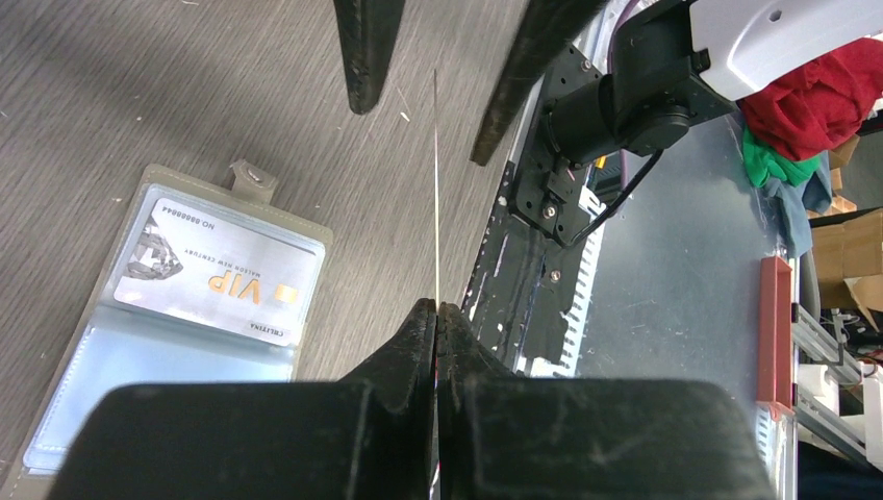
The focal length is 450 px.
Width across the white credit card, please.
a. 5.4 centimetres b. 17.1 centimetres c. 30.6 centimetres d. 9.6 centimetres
a

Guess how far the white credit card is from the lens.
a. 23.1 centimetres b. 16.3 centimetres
a

